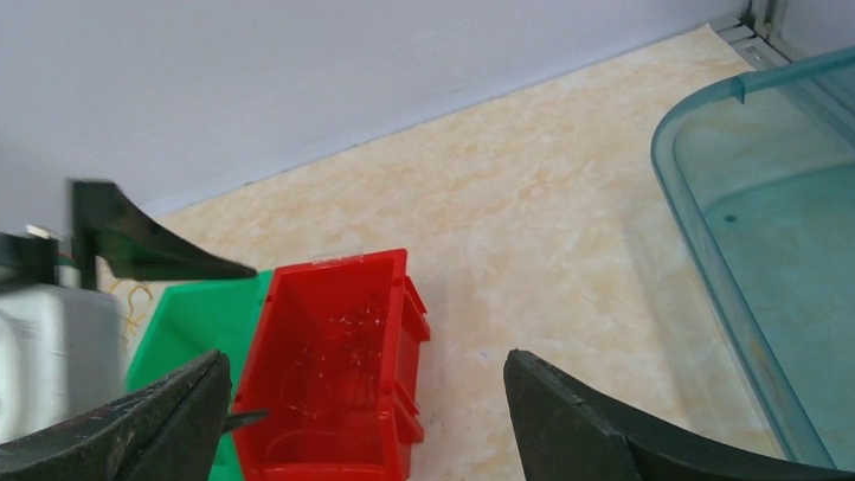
The lateral shift required before the jaws line up with the red bin at pixel x=342, y=326 is 3.1cm to the left.
Depth-wise, along the approach, the red bin at pixel x=342, y=326 lies in front of the fingers by 19.1cm.
